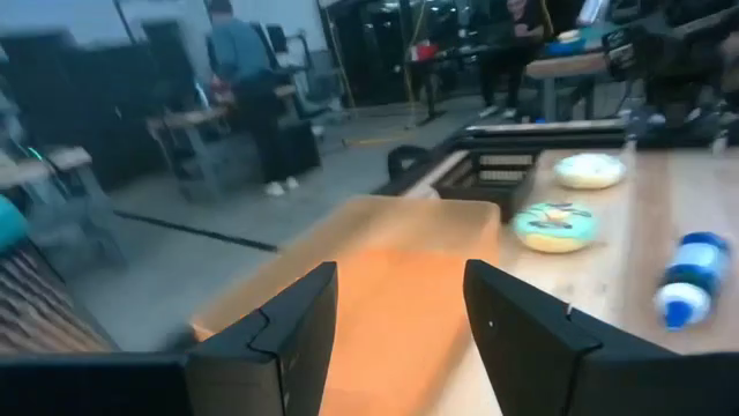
<question>Which fits the blank to make this false, farther from or closer to: 'the small bottle at (686, 295) is ___ the camera than the donut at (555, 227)'?</question>
<answer>Farther from.</answer>
<question>In pixel coordinates with the origin at the top-left and y increasing downward, which has the larger y value: the small bottle at (686, 295) or the donut?</question>
<answer>The small bottle.</answer>
<question>A mislabeled point sits on the donut although it was supposed to mark the small bottle at (686, 295). Is the mistake an offset to the left or right?</question>
<answer>Left.</answer>
<question>If this image were rotated 180 degrees, on which side of the donut would the small bottle at (686, 295) be, right or left?</question>
<answer>Left.</answer>
<question>In a nearest-first ordering of the small bottle at (686, 295) and the donut by distance from the camera, would placing the donut second be wrong or correct?</question>
<answer>Correct.</answer>
